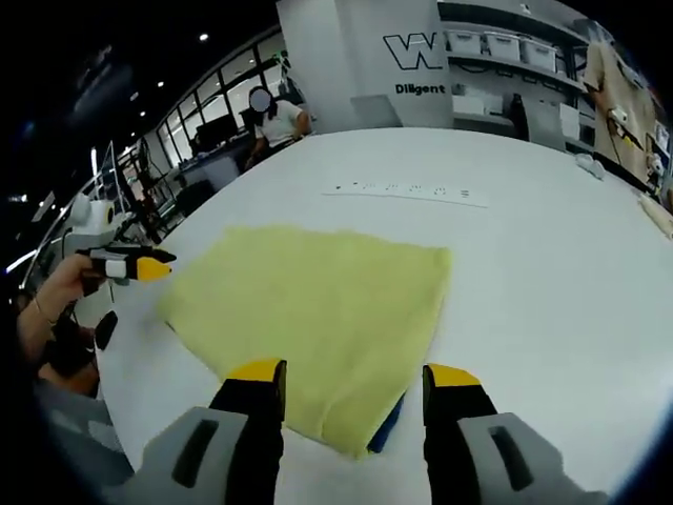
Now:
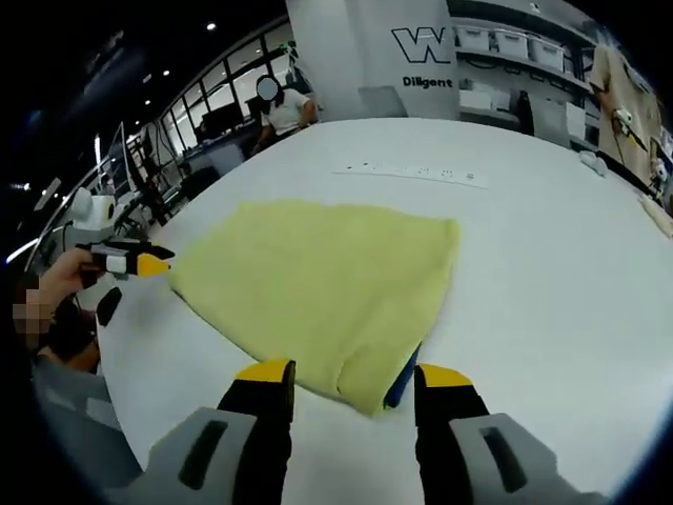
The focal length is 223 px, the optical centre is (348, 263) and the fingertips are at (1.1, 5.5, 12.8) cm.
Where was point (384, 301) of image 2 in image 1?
[373, 338]
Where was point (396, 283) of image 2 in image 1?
[384, 321]
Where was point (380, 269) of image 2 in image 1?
[368, 306]
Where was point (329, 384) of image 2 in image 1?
[314, 428]
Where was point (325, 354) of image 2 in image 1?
[312, 393]
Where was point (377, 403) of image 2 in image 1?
[362, 446]
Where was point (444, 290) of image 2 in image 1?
[434, 326]
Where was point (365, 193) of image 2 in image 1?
[355, 217]
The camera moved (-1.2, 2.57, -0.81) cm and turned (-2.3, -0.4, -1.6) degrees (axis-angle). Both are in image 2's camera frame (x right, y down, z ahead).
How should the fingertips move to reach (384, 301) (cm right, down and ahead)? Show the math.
Match in image 1: (373, 338)
Lens distortion: too large to triangulate
Depth by eye ≈ 17.6 cm
Right of the camera = (x − centre x) × depth / focal length = (384 − 348) × 17.6 / 223 = 2.8 cm
Down from the camera = (y − centre y) × depth / focal length = (301 − 263) × 17.6 / 223 = 3.0 cm
Offset = (right, down, depth) − fingertips = (2.8, 3.0, 17.6) − (1.1, 5.5, 12.8) = (1.7, -2.5, 4.8) cm
If I closed now, would that point be between the fingertips? no
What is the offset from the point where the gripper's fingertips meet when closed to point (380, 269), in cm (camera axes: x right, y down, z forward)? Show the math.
Match in image 1: (368, 306)
Lens distortion: small
Corrected for the turn = (368, 306) rotated by (2.3, 0.4, 1.6) degrees = (368, 297)
Shift in y = 297 − 269 = 28 px
Pixels from centre = 297 − 263 = 34 px
Depth = (focal length × move down − pixels from centre × move ahead) / shift = (223 × 2.57 − 34 × (-0.81)) / 28 = (573.11 − (-27.54)) / 28 = 600.65 / 28 = 21.5 cm
Right of the camera = (x − centre x) × depth / focal length = (380 − 348) × 21.5 / 223 = 3.1 cm
Down from the camera = (y − centre y) × depth / focal length = (269 − 263) × 21.5 / 223 = 0.6 cm
Offset = (right, down, depth) − fingertips = (3.1, 0.6, 21.5) − (1.1, 5.5, 12.8) = (2.0, -4.9, 8.7) cm
If I closed now, would that point be between the fingertips? no
